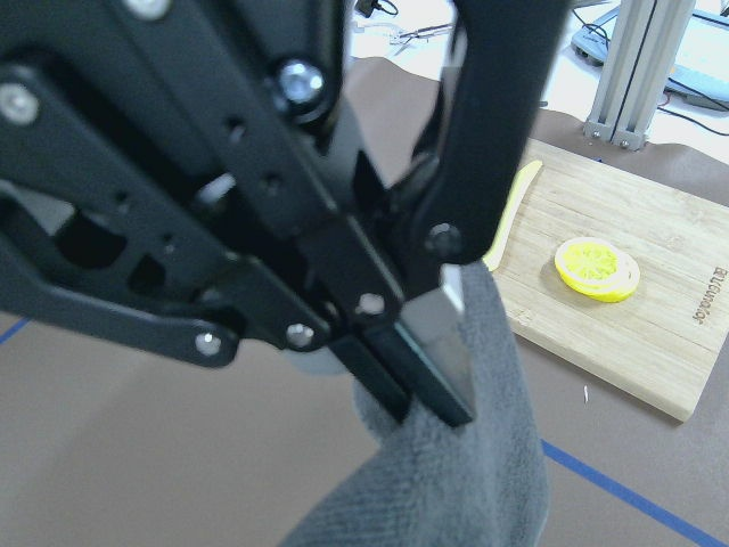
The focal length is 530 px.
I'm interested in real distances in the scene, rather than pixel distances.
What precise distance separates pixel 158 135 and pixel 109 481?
427 millimetres

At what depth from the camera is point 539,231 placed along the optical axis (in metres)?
0.532

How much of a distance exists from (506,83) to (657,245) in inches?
19.62

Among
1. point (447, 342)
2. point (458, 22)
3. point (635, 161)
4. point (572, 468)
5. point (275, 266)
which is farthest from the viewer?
point (635, 161)

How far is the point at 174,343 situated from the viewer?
0.116 m

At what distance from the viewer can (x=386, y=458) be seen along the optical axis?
0.428 feet

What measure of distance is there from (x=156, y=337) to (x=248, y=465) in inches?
13.50

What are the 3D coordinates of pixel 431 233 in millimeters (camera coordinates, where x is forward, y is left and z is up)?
(102, -13, 7)

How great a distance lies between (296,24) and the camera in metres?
0.077

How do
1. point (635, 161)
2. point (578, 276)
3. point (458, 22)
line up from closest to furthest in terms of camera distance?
point (458, 22), point (578, 276), point (635, 161)

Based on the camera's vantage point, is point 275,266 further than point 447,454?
No

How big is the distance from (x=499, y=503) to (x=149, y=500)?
1.137 ft

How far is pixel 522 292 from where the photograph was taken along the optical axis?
487mm

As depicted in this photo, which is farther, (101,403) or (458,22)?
(101,403)

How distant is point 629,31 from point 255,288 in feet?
1.926

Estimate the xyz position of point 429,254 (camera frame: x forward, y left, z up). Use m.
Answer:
(0.105, -0.013, 0.003)

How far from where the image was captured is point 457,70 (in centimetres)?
8.3

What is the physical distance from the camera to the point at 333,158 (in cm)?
9.4

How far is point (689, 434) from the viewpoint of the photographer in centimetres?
40.4

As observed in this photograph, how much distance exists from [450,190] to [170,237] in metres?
0.051

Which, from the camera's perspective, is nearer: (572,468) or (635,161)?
(572,468)

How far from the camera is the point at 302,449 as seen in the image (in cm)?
42.7

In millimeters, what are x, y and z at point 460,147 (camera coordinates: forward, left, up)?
(89, -16, 21)
